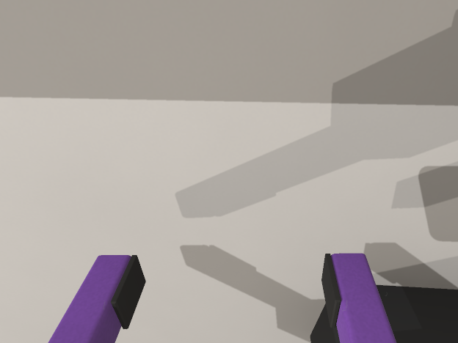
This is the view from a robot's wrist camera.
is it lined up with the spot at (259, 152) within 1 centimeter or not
no
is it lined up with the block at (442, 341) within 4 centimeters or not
no
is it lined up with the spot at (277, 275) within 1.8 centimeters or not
no
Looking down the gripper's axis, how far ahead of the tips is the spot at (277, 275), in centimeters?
2.2 centimeters
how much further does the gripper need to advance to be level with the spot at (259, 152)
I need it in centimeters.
1.8 centimeters
